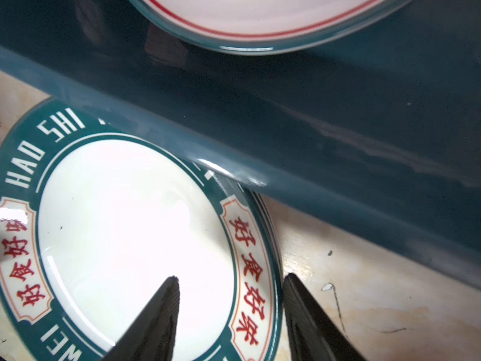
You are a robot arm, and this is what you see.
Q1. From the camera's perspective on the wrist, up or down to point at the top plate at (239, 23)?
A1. up

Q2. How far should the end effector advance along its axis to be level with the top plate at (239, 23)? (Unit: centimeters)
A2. 4.1

